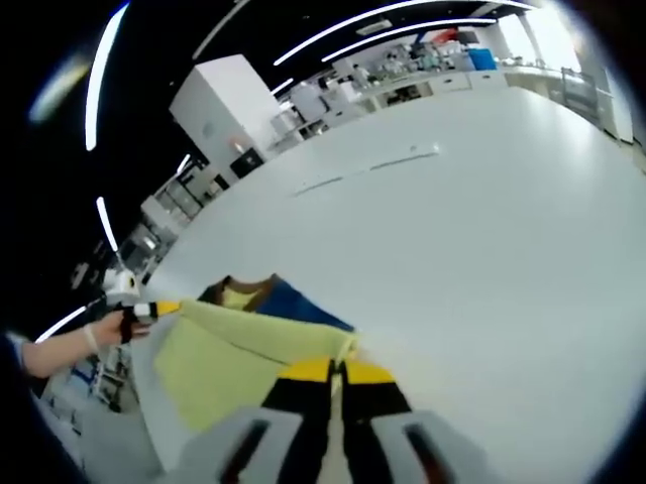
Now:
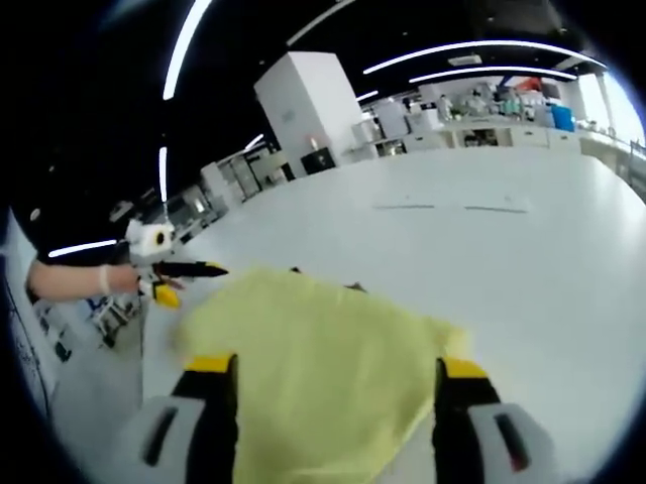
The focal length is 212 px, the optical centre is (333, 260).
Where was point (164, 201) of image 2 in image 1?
[115, 250]
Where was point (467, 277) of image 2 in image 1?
[372, 237]
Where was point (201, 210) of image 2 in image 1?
[152, 246]
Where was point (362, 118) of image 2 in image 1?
[280, 109]
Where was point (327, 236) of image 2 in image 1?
[252, 237]
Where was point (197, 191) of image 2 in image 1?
[143, 229]
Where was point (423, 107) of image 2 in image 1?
[340, 82]
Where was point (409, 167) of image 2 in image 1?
[322, 146]
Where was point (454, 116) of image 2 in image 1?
[373, 83]
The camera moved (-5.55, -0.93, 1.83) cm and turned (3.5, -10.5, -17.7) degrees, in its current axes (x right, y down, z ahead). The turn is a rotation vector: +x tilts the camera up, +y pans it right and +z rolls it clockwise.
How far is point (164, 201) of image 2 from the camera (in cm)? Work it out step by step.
Same point in image 1: (115, 250)
Lens distortion: too large to triangulate
Depth by eye ≈ 434.7 cm
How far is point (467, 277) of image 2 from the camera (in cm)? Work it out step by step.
Same point in image 1: (372, 237)
Lens distortion: too large to triangulate
Depth by eye ≈ 18.5 cm
